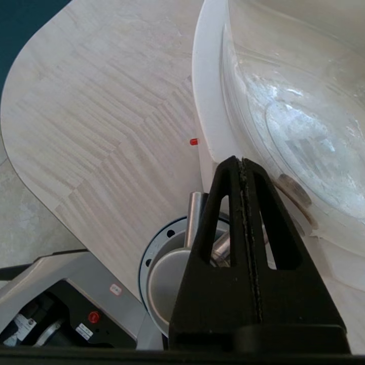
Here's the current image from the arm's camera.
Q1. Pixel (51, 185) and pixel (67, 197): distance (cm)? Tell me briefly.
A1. The vector from pixel (51, 185) to pixel (67, 197) has a length of 2.8 centimeters.

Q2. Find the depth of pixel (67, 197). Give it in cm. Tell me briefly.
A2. The camera sees pixel (67, 197) at a depth of 40.1 centimeters.

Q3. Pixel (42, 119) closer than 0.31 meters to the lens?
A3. No.

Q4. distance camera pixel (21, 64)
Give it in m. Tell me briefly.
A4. The camera is separated from pixel (21, 64) by 0.446 meters.

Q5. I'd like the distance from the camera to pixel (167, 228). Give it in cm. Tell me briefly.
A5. Looking through the camera, pixel (167, 228) is about 33.2 centimeters away.

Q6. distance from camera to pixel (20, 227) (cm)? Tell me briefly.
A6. The range from the camera to pixel (20, 227) is 123.9 centimeters.

